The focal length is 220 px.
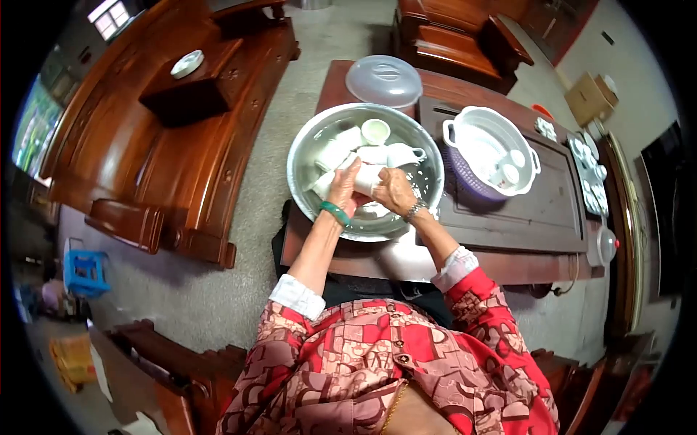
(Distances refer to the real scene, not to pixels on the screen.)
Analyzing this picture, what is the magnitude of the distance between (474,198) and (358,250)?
35.8cm

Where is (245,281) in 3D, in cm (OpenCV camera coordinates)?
(-51.8, 32.2, 100.1)

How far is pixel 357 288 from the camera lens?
1.047 metres

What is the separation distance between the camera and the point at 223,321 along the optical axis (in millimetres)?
934

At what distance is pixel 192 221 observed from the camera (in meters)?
0.735

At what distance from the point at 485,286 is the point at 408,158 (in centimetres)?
34.5

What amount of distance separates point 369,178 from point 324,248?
147 mm

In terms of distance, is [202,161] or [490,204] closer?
[490,204]

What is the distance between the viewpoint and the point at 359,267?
507 mm

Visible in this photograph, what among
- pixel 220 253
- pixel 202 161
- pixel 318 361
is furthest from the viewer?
pixel 220 253

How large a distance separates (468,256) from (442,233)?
59mm

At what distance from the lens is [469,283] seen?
297mm

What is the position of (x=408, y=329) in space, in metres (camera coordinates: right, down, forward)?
(0.076, 0.145, 0.255)

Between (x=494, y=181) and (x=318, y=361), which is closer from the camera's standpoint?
(x=318, y=361)

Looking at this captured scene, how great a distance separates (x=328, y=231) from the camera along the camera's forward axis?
0.377m

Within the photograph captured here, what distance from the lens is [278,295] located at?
1.036ft

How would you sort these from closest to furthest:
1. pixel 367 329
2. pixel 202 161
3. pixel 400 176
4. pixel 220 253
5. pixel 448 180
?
pixel 367 329
pixel 400 176
pixel 448 180
pixel 202 161
pixel 220 253

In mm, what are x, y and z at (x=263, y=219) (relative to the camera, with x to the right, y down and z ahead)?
(-436, 13, 1071)

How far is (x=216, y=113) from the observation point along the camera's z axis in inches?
34.16

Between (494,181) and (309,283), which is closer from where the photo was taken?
(309,283)

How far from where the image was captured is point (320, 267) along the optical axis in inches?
14.30

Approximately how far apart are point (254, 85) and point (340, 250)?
1.019 meters

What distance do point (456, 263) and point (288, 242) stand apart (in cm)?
37.8
